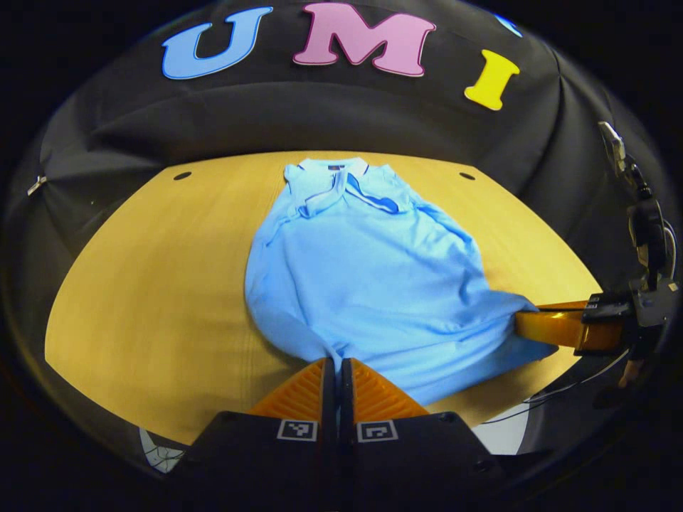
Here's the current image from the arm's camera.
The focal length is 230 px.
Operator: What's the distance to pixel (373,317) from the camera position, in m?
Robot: About 0.222 metres from the camera.
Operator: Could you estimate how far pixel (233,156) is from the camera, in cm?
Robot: It's about 57.3 centimetres away.
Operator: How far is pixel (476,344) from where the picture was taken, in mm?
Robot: Around 185 millimetres.
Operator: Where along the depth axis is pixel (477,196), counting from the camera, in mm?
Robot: About 500 millimetres.
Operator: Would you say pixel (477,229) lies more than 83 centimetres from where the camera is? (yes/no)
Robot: no
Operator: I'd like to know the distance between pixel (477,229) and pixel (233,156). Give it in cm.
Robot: Estimated: 68.0 centimetres.
